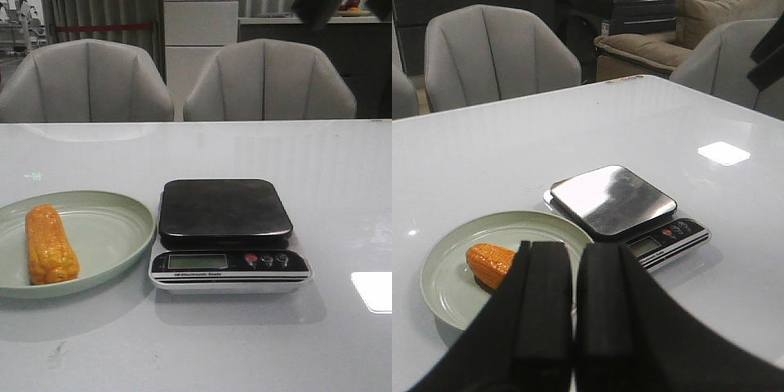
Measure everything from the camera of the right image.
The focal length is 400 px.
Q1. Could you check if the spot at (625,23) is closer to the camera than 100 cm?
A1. No

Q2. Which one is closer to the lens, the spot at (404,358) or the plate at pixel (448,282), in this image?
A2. The spot at (404,358)

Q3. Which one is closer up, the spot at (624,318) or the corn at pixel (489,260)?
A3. The spot at (624,318)

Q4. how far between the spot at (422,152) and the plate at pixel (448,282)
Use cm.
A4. 36.3 cm

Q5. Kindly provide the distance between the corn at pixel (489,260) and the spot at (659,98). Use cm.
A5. 72.8 cm

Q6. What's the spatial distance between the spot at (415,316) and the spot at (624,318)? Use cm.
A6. 39.0 cm

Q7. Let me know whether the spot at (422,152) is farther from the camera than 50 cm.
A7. Yes

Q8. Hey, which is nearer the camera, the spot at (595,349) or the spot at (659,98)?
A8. The spot at (595,349)

